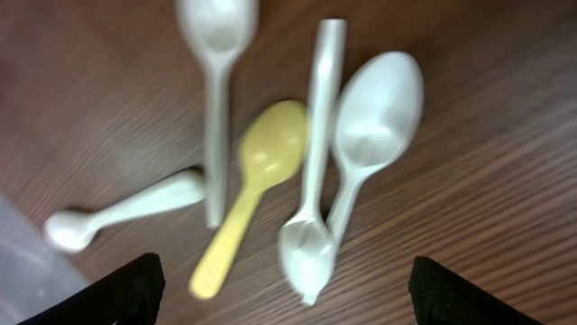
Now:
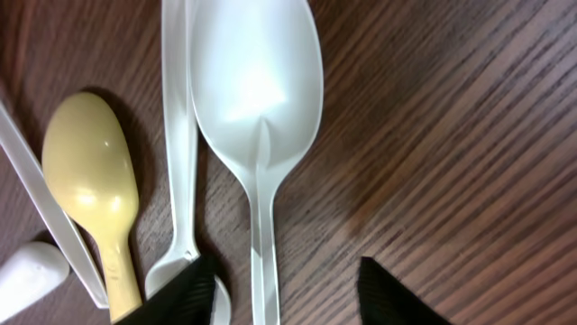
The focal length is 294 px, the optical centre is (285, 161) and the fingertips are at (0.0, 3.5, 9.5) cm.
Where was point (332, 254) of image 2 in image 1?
[384, 231]
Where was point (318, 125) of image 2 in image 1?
[402, 149]
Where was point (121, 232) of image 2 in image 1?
[263, 183]
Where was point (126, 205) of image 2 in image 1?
[281, 172]
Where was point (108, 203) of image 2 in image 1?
[270, 165]
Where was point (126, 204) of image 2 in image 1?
[282, 172]
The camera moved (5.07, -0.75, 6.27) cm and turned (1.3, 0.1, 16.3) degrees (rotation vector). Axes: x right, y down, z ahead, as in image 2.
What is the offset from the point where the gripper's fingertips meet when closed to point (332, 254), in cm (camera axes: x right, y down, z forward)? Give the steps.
Same point in image 1: (384, 231)
Lens distortion: small
Corrected for the turn = (384, 231) rotated by (-1.3, -0.1, -16.3) degrees = (401, 207)
Shift in x = 401 - 332 = 69 px
Pixels from centre = 401 - 285 = 116 px
Depth = (focal length * move right - pixels from centre * move ahead) / shift = (294 * 5.07 - 116 * 6.27) / 69 = (1490.58 - 727.32) / 69 = 763.26 / 69 = 11.1 cm
Right of the camera = (x - centre x) * depth / focal length = (332 - 285) * 11.1 / 294 = 1.8 cm
Down from the camera = (y - centre y) * depth / focal length = (254 - 161) * 11.1 / 294 = 3.5 cm
From the fingertips = (right, down, depth) - fingertips = (1.8, 3.5, 11.1) - (0.0, 3.5, 9.5) = (1.8, 0.0, 1.6) cm
Would closing now pinch that exact spot? maybe
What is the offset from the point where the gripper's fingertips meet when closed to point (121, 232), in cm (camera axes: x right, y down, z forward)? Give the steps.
Same point in image 1: (263, 183)
Lens distortion: small
Corrected for the turn = (263, 183) rotated by (-1.3, -0.1, -16.3) degrees = (270, 195)
Shift in x = 270 - 121 = 149 px
Pixels from centre = 270 - 285 = -15 px
Depth = (focal length * move right - pixels from centre * move ahead) / shift = (294 * 5.07 - (-15) * 6.27) / 149 = (1490.58 - (-94.05)) / 149 = 1584.63 / 149 = 10.6 cm
Right of the camera = (x - centre x) * depth / focal length = (121 - 285) * 10.6 / 294 = -5.9 cm
Down from the camera = (y - centre y) * depth / focal length = (232 - 161) * 10.6 / 294 = 2.6 cm
From the fingertips = (right, down, depth) - fingertips = (-5.9, 2.6, 10.6) - (0.0, 3.5, 9.5) = (-5.9, -0.9, 1.1) cm
Would closing now pinch that exact spot? no
